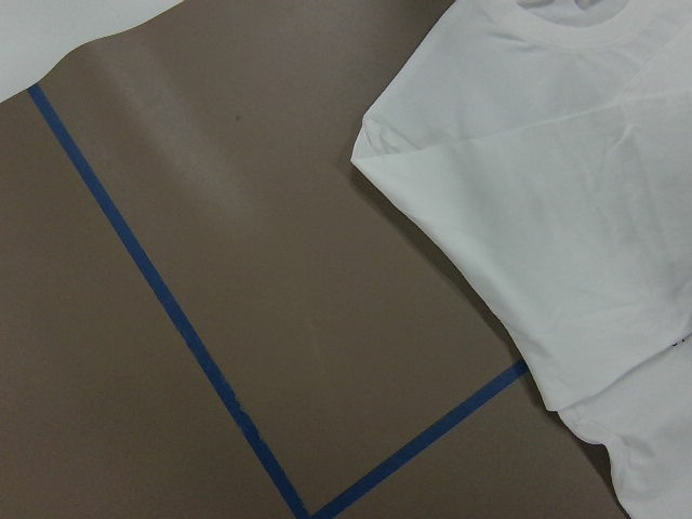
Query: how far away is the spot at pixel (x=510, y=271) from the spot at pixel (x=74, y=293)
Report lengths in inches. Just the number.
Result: 12.9
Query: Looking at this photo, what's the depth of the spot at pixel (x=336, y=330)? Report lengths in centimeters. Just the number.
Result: 37.3
